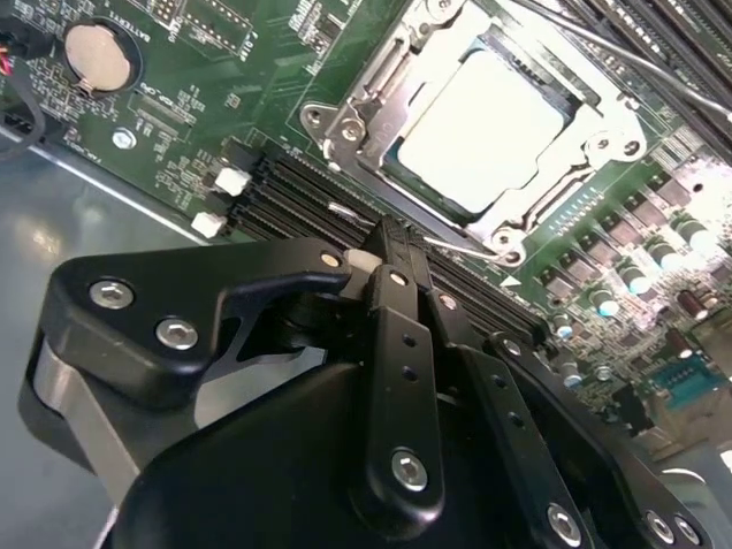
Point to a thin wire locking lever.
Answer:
(466, 251)

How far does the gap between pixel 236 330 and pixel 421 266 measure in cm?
6.5

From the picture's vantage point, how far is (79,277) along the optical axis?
0.070 meters

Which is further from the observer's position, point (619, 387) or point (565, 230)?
point (619, 387)

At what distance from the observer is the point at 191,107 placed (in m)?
0.155

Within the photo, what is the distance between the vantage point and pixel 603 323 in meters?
0.201

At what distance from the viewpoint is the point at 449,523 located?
2.55 inches

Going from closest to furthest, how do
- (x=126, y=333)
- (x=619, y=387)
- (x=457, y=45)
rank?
(x=126, y=333), (x=457, y=45), (x=619, y=387)

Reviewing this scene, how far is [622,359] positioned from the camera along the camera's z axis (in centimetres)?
21.3

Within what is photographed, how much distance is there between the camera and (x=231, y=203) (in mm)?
158

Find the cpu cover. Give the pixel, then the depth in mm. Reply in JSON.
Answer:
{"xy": [363, 100], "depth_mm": 146}

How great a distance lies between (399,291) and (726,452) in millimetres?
174

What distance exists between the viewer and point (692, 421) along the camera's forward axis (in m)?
0.204

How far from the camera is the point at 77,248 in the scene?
14.4 centimetres

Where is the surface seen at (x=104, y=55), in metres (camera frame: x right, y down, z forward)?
(-0.082, -0.069, 0.140)

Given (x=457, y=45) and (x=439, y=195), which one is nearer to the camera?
(x=457, y=45)

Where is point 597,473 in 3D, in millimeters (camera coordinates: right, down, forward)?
(46, 39, 90)

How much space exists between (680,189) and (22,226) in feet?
0.710

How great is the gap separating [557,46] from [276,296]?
114 mm
